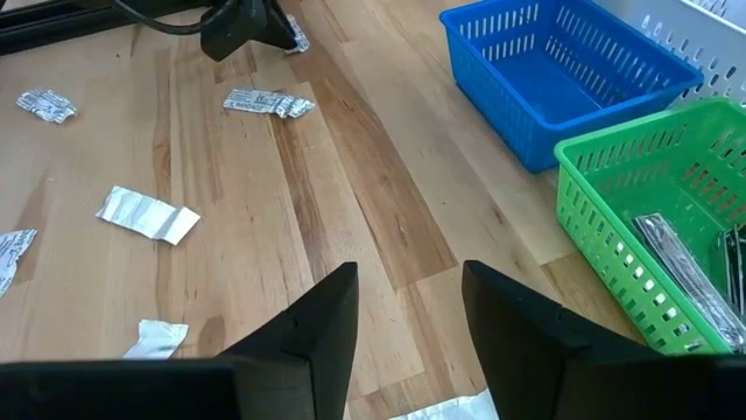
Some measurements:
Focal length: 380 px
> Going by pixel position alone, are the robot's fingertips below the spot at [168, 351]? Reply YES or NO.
NO
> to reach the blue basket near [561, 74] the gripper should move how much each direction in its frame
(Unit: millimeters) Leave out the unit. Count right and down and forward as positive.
(146, -51, 252)
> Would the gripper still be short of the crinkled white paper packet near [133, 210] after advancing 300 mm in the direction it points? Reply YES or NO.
NO
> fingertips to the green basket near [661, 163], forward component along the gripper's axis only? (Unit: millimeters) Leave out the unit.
140
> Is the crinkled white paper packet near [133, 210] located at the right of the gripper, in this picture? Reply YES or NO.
NO
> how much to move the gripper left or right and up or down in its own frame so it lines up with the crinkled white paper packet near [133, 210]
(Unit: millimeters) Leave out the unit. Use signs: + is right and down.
(-195, 43)
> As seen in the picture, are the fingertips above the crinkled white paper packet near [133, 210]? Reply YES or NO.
NO
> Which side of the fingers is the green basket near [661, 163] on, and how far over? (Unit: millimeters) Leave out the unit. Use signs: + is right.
170
